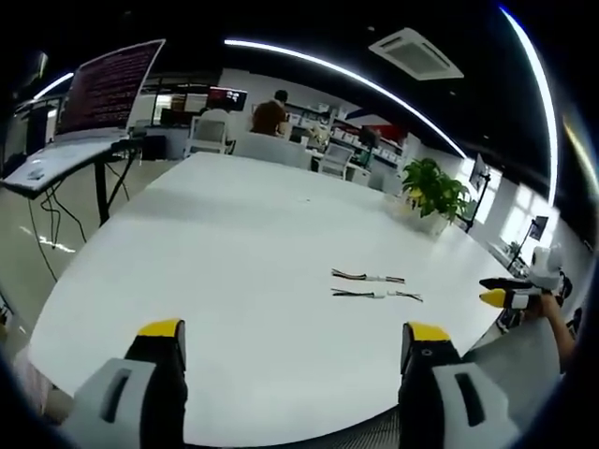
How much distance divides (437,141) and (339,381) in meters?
7.482

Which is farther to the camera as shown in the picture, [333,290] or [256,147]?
[256,147]

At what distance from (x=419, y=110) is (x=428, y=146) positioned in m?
2.588

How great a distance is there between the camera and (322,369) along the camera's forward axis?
0.175 meters

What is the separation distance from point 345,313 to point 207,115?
238.2cm

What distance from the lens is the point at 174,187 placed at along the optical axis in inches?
18.41

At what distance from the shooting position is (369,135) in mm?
3959

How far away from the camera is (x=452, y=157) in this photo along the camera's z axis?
4.559 metres

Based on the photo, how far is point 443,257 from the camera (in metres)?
0.575

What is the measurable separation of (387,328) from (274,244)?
24.6 cm

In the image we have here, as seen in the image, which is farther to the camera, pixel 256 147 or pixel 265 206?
pixel 256 147

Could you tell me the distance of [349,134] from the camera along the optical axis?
17.760ft

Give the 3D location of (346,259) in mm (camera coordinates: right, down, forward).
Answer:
(102, 55, 392)

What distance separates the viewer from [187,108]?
388.2 cm

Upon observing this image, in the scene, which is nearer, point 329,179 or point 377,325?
point 377,325

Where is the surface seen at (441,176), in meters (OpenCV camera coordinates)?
(0.639, -0.250, 0.674)

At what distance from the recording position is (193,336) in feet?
0.542

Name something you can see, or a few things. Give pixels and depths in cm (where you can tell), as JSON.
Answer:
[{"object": "large white table", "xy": [214, 281], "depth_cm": 24.5}, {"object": "monitor", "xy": [109, 89]}]
